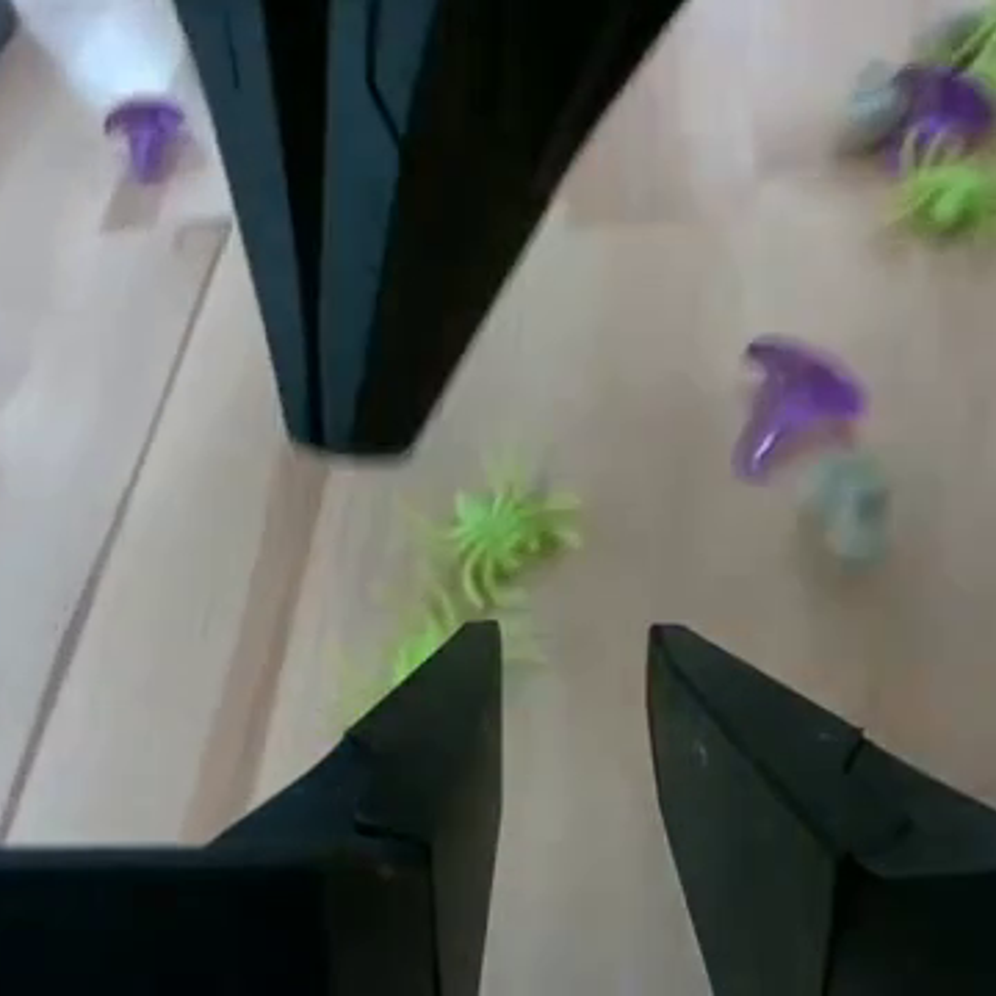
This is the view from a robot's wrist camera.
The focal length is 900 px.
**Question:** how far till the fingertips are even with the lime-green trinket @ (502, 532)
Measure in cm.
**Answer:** Around 5.3 cm

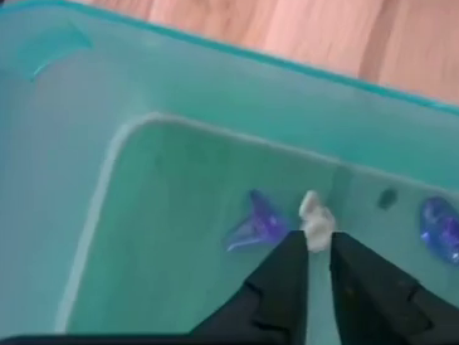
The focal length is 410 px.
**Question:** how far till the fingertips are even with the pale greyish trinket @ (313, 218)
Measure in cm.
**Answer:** Around 3.2 cm

